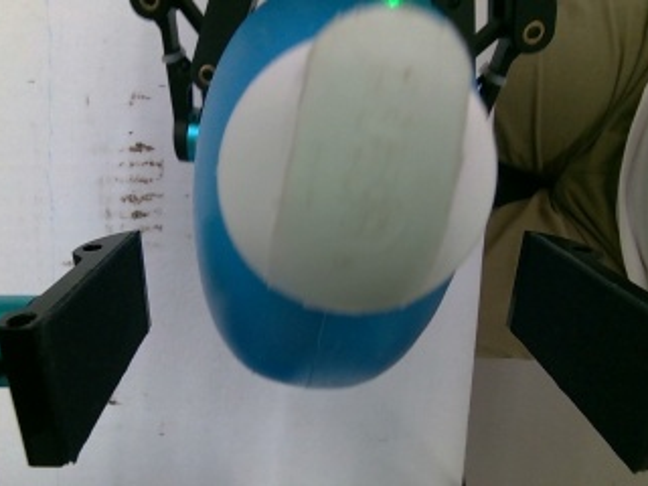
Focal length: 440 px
camera to the point at (120, 438) distance pls
[A] 304 mm
[B] 1020 mm
[C] 455 mm
[D] 681 mm
A
At what distance from the camera does the point at (167, 430) appear?
[A] 645 mm
[B] 306 mm
B
Who's farther from the camera here, the point at (163, 466) or the point at (580, 171)?
[A] the point at (580, 171)
[B] the point at (163, 466)
A
What's the range from the camera to the point at (331, 454)?
[A] 318 mm
[B] 110 mm
[C] 187 mm
A
Give the depth of the point at (29, 122) relative to the camera.
[A] 179 mm
[B] 281 mm
[C] 114 mm
B
